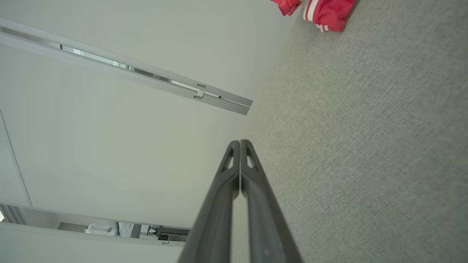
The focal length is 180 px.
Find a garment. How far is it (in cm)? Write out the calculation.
Location: (325, 12)
Edge pixels: (303, 16), (347, 16)
Apparent size = 347 − 303 = 44 px
Actual size ≈ 5.3 cm
Distance from the camera = focal length × actual size / apparent size = 180 × 5.3 / 44 = 21.7 cm
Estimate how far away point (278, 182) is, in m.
0.25
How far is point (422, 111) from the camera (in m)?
0.12
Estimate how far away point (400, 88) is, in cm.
13.7
